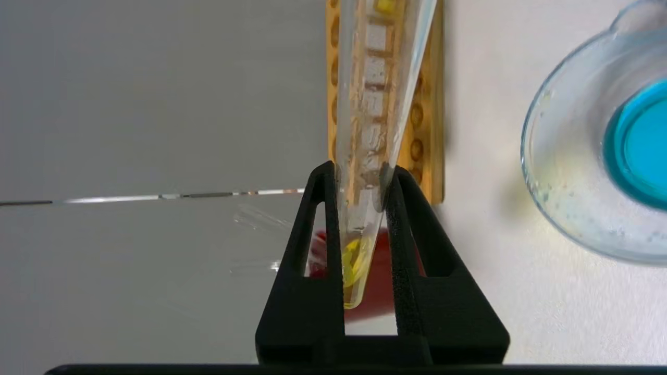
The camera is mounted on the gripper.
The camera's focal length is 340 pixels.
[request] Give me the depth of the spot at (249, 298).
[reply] About 45.1 centimetres
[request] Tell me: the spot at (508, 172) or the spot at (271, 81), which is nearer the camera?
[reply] The spot at (508, 172)
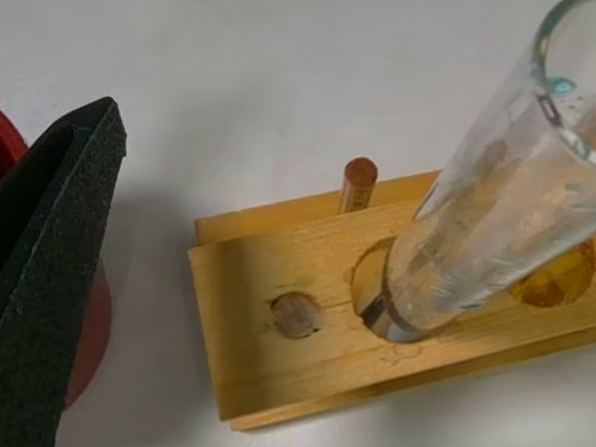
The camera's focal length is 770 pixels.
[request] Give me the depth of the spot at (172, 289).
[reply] About 25.0 centimetres
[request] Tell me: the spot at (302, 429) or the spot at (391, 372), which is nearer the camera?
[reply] The spot at (391, 372)
